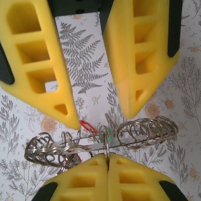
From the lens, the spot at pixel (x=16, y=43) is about 61 millimetres away.
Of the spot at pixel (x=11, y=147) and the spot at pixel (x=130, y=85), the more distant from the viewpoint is the spot at pixel (x=11, y=147).
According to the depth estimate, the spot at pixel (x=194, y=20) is 356 millimetres from the camera.
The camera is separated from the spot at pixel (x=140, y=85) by 75 millimetres.
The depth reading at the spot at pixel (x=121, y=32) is 72 millimetres.
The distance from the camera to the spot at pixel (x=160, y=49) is 71 millimetres.
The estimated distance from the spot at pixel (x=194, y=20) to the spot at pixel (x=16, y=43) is 411 millimetres.
